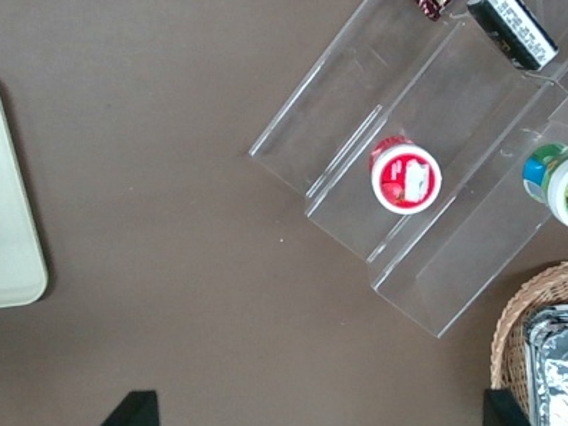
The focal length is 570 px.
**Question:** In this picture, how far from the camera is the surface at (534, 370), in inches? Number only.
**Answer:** 22.8

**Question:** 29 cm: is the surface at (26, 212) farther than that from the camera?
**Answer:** yes

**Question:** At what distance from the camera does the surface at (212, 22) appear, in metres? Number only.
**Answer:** 0.574

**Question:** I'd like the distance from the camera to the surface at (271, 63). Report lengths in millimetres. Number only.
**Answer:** 579

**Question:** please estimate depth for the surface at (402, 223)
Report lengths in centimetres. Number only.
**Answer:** 58.6

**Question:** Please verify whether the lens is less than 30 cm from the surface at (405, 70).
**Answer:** no

